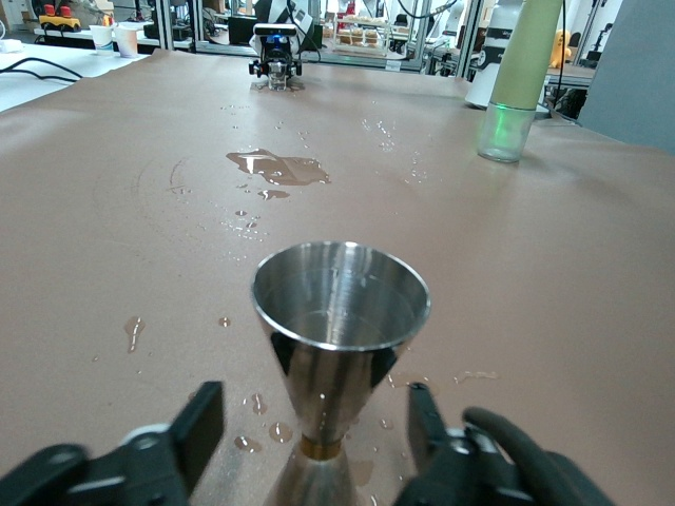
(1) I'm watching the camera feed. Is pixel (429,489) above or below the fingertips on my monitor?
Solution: Below
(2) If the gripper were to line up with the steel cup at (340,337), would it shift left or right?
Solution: Right
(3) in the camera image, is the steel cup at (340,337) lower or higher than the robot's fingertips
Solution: Higher
